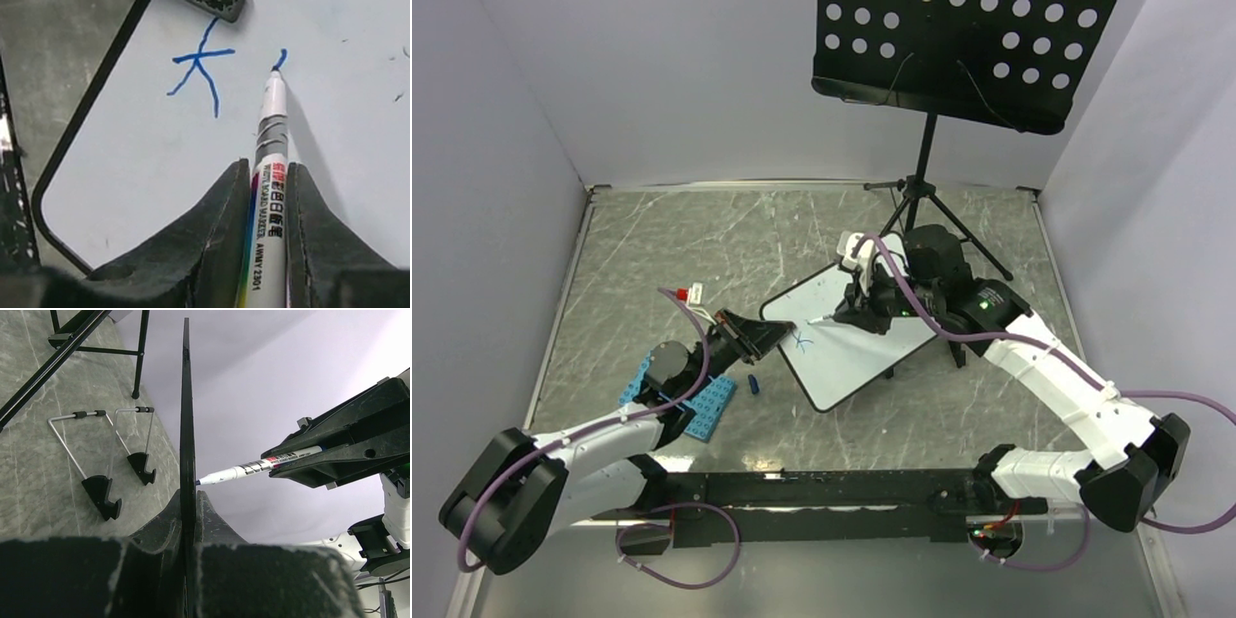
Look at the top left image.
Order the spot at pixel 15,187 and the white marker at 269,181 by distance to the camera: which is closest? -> white marker at 269,181
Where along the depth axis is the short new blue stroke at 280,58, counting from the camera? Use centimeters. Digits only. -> 20.1
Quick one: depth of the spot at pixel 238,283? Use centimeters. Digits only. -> 11.1
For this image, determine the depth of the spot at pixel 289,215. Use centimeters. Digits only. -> 10.7
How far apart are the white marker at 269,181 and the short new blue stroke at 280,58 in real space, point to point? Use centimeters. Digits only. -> 7.7
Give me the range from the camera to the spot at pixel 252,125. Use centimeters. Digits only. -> 21.3
